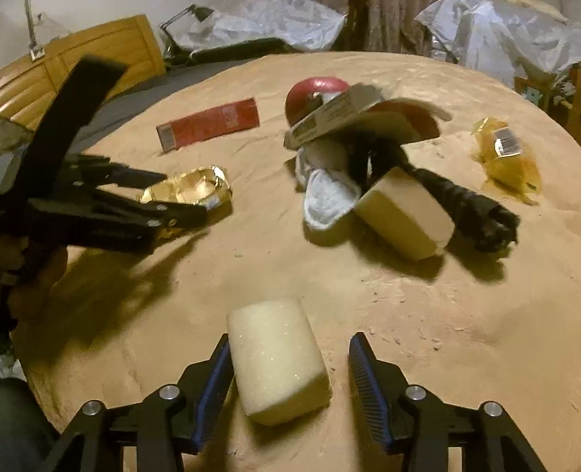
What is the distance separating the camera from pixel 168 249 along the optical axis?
0.19 metres

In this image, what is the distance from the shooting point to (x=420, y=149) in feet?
0.82

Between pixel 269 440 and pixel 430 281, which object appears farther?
pixel 430 281

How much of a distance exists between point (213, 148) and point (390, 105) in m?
0.22

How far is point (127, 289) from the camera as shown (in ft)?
0.55

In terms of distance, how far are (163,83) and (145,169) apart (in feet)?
3.49

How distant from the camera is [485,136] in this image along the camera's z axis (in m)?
0.20

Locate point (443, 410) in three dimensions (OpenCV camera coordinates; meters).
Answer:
(0.043, 0.047, 0.056)

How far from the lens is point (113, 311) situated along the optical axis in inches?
6.05

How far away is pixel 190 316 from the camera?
0.475ft

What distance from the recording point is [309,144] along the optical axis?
0.640 ft

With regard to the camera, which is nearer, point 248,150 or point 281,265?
point 281,265

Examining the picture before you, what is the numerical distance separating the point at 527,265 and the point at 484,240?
0.05 metres

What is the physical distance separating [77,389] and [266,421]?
0.458 feet

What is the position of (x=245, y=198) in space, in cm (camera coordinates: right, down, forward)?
(-3.5, -3.0, 21.4)

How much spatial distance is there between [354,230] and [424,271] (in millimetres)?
51

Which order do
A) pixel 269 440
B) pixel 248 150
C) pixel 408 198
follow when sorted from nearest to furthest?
pixel 269 440
pixel 408 198
pixel 248 150

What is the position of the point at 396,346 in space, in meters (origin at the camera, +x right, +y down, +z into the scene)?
(0.050, 0.050, 0.114)

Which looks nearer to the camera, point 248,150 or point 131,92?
point 248,150

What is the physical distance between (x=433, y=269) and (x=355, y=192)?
0.219ft

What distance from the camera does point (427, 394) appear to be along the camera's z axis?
0.209 feet

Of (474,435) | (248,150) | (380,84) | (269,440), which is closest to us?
(474,435)

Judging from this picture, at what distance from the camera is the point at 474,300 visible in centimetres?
12.1
